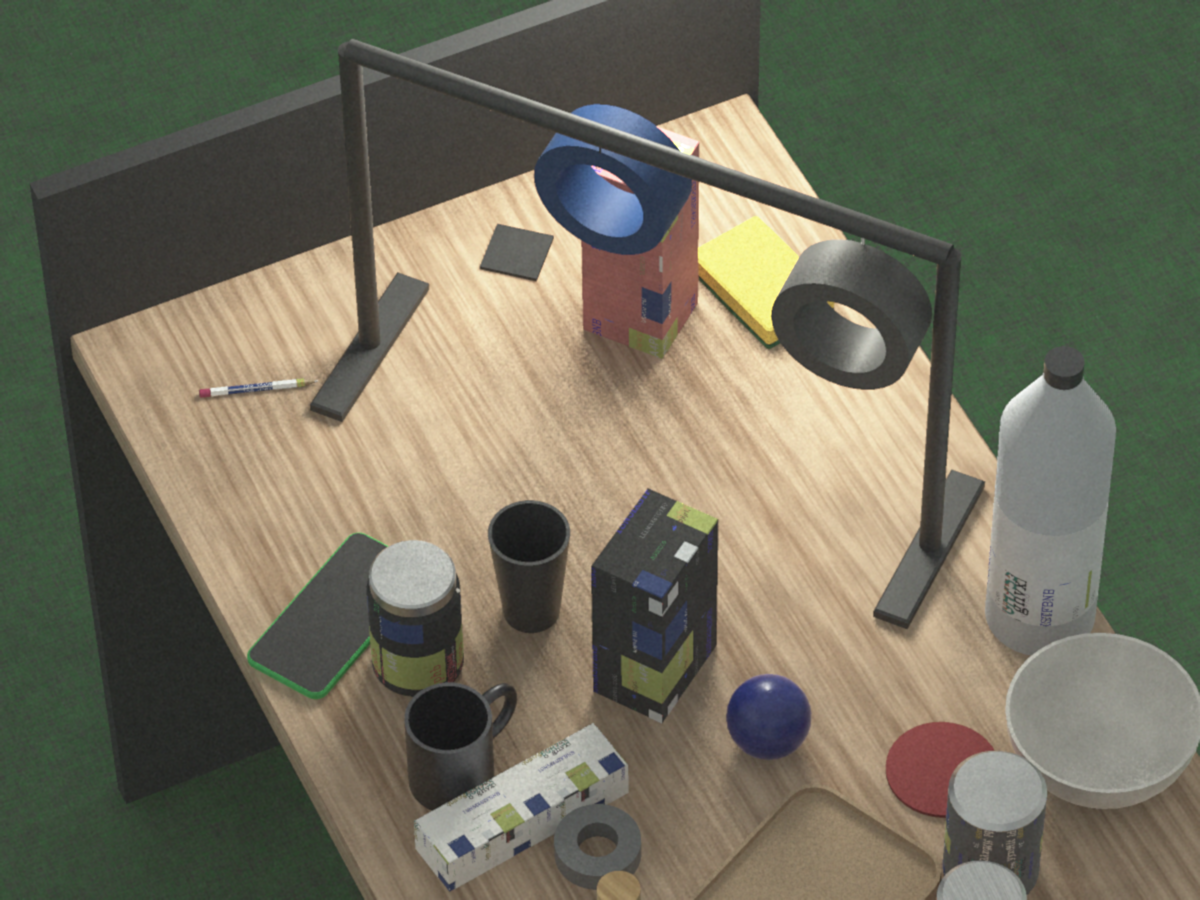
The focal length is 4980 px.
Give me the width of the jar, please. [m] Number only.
0.07
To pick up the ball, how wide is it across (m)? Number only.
0.06
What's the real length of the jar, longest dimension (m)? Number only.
0.12
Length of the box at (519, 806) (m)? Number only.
0.17
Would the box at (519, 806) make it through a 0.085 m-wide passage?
yep
